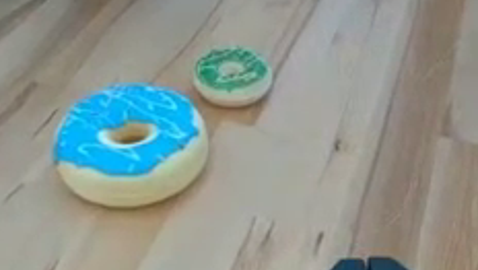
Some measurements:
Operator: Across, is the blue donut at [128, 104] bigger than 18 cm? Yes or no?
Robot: No.
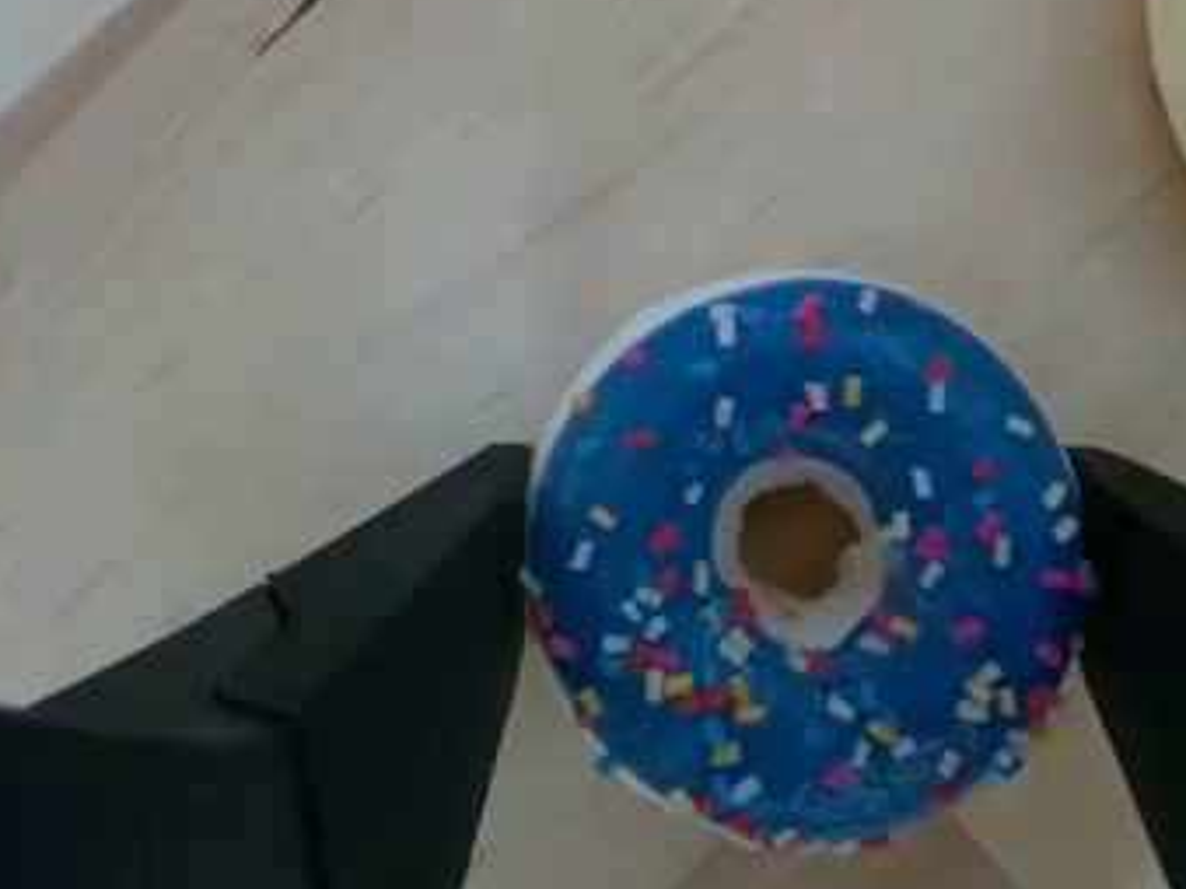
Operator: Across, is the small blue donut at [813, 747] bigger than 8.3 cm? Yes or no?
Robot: No.
